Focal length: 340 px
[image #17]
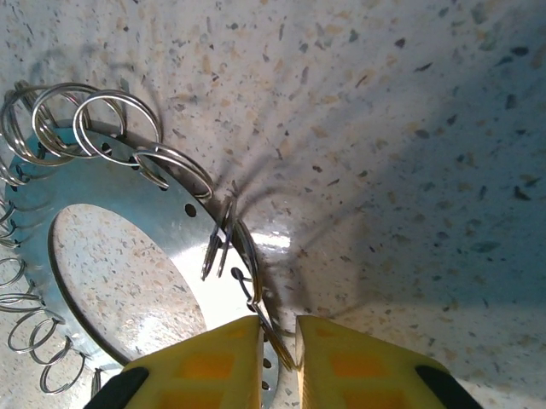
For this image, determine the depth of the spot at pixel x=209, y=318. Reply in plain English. The range from the camera to the spot at pixel x=209, y=318 is 11.7 cm.
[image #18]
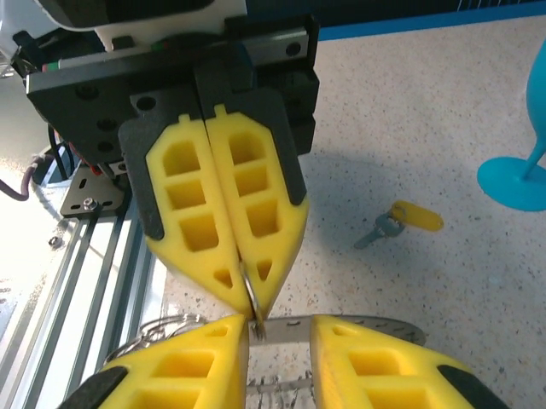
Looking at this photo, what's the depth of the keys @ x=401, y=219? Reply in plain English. The estimated depth of the keys @ x=401, y=219 from the camera is 31.9 cm.
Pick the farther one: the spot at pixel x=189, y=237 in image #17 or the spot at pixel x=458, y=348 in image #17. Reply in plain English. Of the spot at pixel x=189, y=237 in image #17 and the spot at pixel x=458, y=348 in image #17, the one with the larger depth is the spot at pixel x=189, y=237 in image #17.
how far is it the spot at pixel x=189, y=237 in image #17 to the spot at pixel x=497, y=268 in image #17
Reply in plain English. Measured point to point, the spot at pixel x=189, y=237 in image #17 and the spot at pixel x=497, y=268 in image #17 are 8.2 cm apart.
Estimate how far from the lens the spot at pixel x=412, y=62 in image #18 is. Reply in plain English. Measured from the camera, the spot at pixel x=412, y=62 in image #18 is 50.1 cm away.
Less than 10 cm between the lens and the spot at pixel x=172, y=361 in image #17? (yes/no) Yes.
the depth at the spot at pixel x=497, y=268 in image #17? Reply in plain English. The depth of the spot at pixel x=497, y=268 in image #17 is 6.9 cm.
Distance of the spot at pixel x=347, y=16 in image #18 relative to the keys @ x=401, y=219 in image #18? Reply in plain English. The distance of the keys @ x=401, y=219 in image #18 from the spot at pixel x=347, y=16 in image #18 is about 46.6 cm.
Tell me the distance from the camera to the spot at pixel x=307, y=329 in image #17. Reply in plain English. The spot at pixel x=307, y=329 in image #17 sits 8.0 cm from the camera.
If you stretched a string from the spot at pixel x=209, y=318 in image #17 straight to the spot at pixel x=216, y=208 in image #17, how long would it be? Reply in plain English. The spot at pixel x=216, y=208 in image #17 lies at a distance from the spot at pixel x=209, y=318 in image #17 of about 4.4 cm.
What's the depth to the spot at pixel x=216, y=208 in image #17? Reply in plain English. The range from the camera to the spot at pixel x=216, y=208 in image #17 is 9.6 cm.
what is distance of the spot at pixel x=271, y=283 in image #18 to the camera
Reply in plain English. Along the camera's viewing axis, the spot at pixel x=271, y=283 in image #18 is 10.0 cm out.
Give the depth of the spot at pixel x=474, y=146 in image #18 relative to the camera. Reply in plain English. The scene depth at the spot at pixel x=474, y=146 in image #18 is 37.5 cm.
